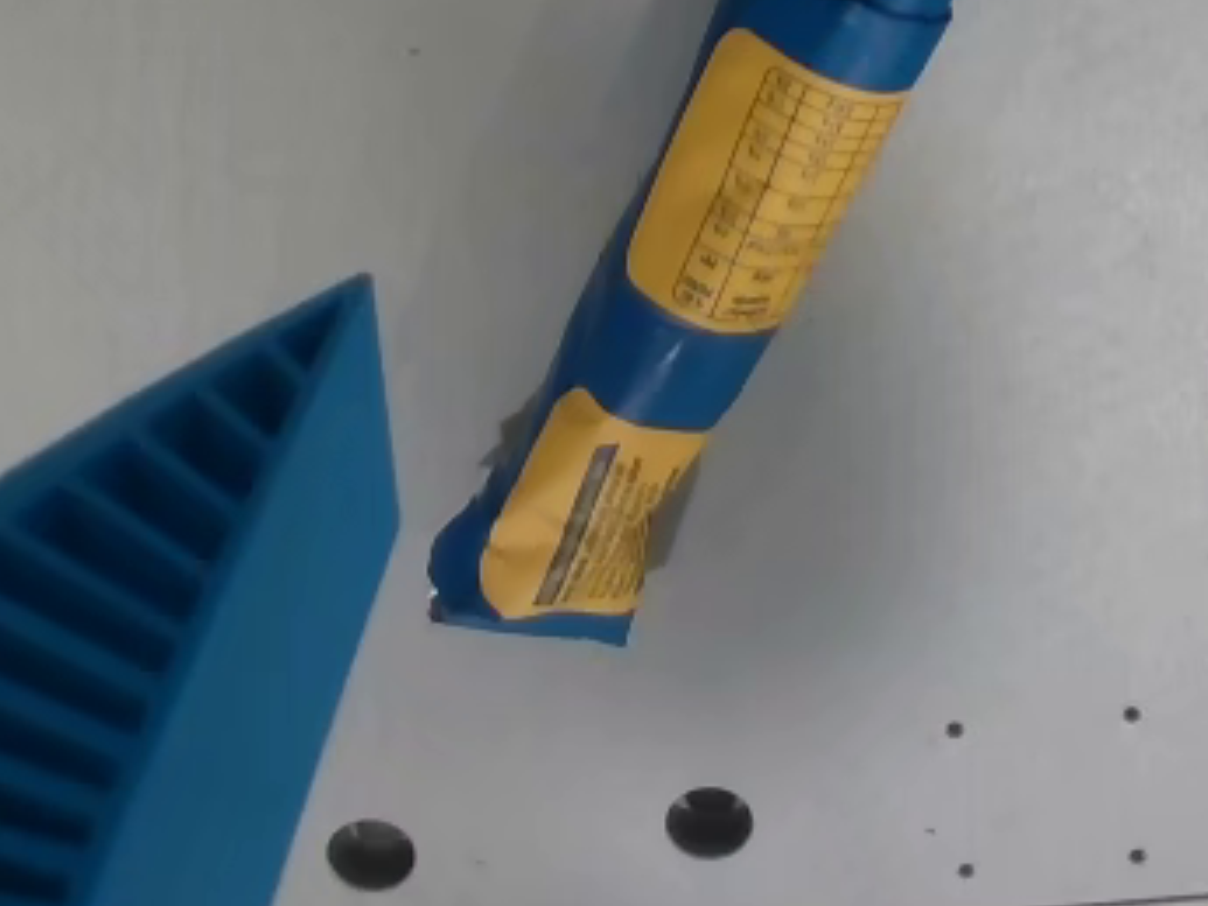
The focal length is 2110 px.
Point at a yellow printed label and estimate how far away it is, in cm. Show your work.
Pixel: (726, 264)
Endpoints: (686, 318), (808, 74)
Apparent span = √((808 - 686)² + (318 - 74)²) = 273 px
Actual span ≈ 4.7 cm
Distance from the camera = focal length · actual span / apparent span = 2110 · 4.7 / 273 = 36.3 cm
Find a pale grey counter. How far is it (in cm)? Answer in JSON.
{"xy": [113, 141], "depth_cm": 37.2}
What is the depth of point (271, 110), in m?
0.37
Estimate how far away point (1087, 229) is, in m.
0.39
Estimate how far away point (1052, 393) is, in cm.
40.0
